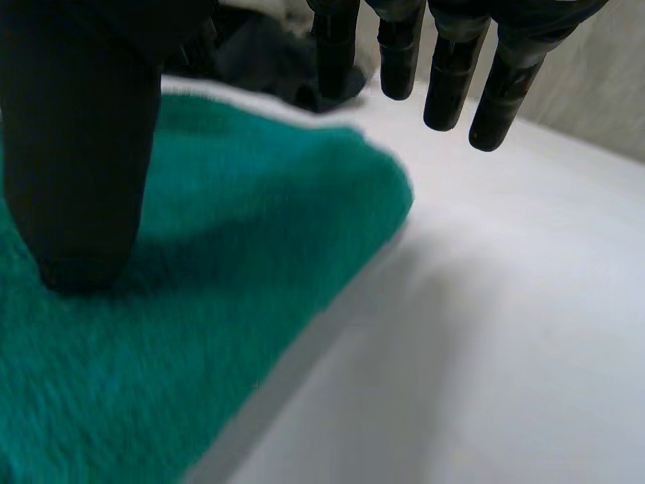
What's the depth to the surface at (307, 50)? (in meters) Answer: About 0.444 m.
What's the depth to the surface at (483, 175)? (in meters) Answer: About 0.347 m.
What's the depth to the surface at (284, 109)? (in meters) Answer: About 0.392 m.
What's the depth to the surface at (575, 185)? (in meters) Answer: About 0.379 m.
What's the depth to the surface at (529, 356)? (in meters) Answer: About 0.177 m.
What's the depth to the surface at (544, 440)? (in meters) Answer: About 0.143 m.
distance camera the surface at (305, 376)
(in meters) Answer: It's 0.146 m away.
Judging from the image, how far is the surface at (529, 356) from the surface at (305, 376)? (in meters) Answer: roughly 0.104 m
